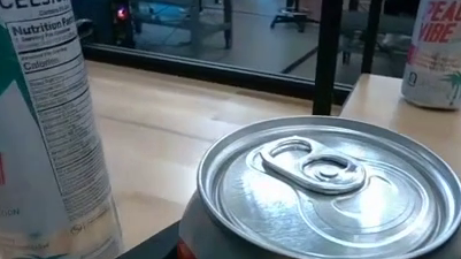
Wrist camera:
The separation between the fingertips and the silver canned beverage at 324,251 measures 0.046 m.
